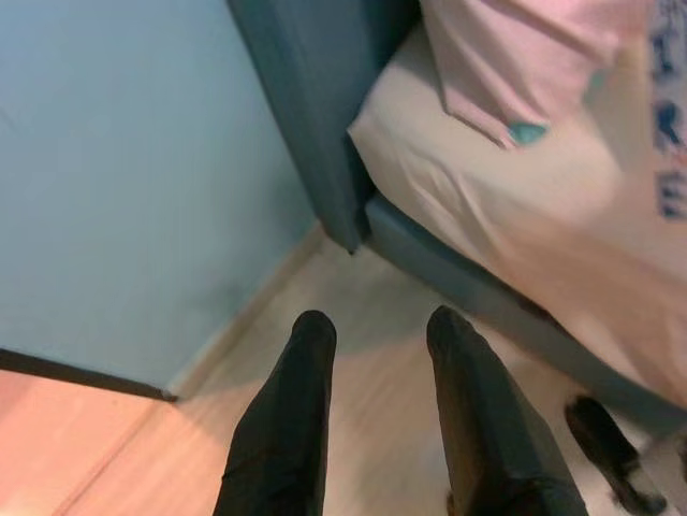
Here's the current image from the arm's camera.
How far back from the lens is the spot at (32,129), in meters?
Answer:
0.355
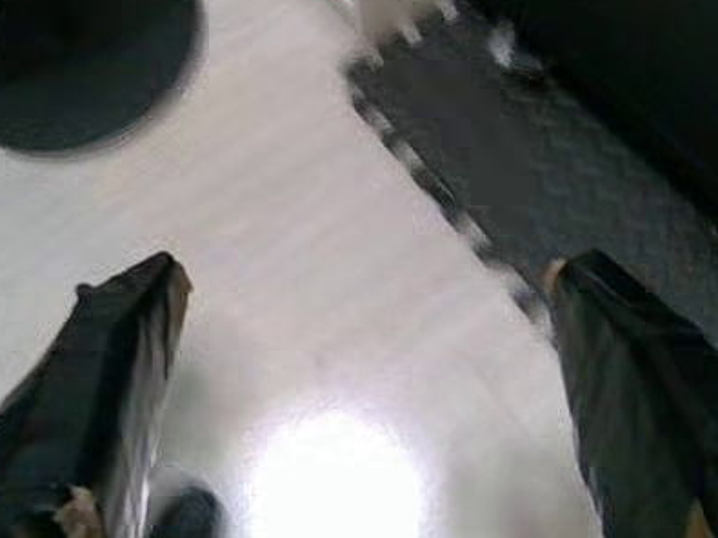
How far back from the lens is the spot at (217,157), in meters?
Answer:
0.809
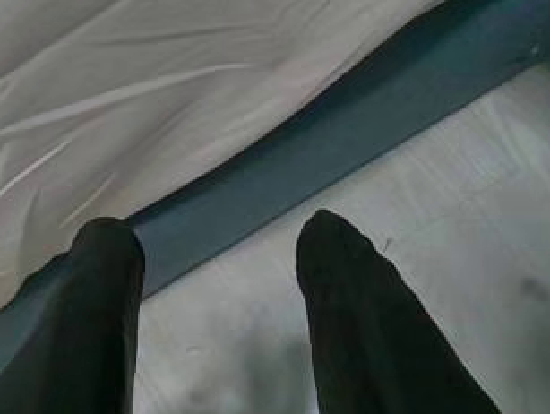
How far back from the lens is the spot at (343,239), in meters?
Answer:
0.099
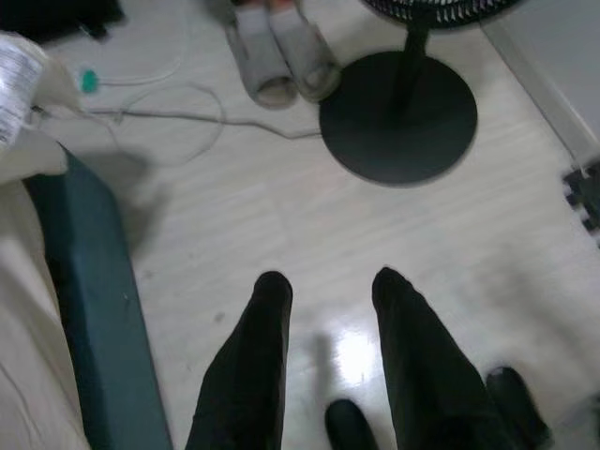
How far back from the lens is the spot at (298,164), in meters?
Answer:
0.774
